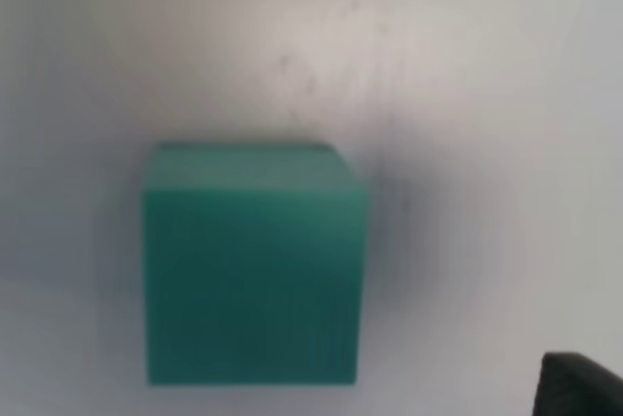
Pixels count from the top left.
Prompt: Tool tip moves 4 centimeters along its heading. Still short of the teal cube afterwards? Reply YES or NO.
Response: NO.

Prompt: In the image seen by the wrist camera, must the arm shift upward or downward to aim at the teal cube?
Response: Go up.

